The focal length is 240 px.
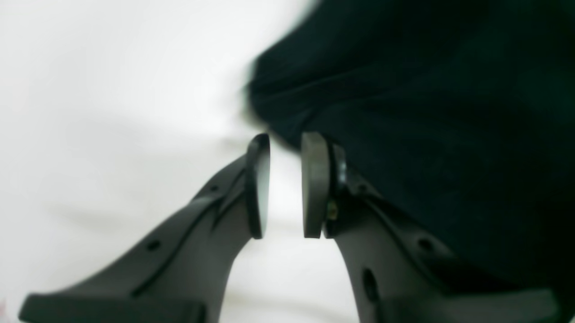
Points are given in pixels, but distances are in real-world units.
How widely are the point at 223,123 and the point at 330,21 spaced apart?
0.101 m

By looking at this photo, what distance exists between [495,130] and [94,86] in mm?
302

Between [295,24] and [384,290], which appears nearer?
[384,290]

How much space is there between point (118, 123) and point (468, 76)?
0.266 meters

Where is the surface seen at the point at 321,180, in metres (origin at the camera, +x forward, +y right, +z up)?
(0.088, 0.011, -0.006)

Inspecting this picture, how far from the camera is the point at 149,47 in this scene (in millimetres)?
188

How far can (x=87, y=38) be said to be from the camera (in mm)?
192

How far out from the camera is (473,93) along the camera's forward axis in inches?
6.16

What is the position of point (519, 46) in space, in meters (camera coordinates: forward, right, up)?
(0.147, 0.140, 0.072)

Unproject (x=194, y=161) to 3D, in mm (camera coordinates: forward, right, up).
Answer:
(196, -78, 2)

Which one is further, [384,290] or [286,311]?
[286,311]

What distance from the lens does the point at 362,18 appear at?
152 mm

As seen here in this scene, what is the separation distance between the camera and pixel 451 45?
153 millimetres

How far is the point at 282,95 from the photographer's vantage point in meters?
0.162

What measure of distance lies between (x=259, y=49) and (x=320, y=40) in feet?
0.137

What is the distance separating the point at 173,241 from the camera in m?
0.061

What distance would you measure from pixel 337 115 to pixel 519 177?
127 millimetres

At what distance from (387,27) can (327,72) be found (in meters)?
0.047

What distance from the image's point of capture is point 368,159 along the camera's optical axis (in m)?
0.153

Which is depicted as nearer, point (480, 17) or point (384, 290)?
point (384, 290)

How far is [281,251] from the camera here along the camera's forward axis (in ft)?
0.613
